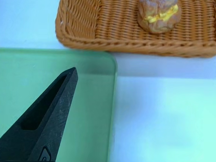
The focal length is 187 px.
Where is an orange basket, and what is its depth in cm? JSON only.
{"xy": [84, 14], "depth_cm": 32.9}
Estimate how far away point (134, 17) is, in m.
0.356
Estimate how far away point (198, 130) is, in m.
0.296
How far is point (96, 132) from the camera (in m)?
0.300
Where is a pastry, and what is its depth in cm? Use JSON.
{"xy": [158, 9], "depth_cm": 29.8}
